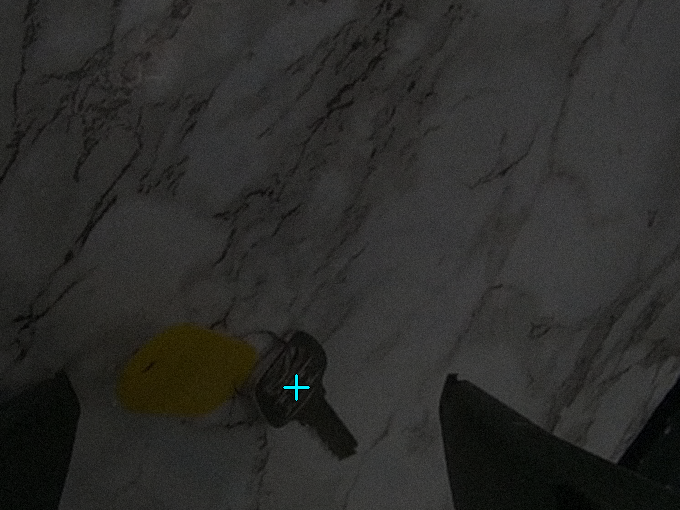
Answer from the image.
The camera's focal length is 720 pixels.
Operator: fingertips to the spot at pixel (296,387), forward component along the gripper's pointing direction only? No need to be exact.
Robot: approximately 26 mm
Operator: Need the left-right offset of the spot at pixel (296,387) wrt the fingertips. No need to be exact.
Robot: right by 9 mm
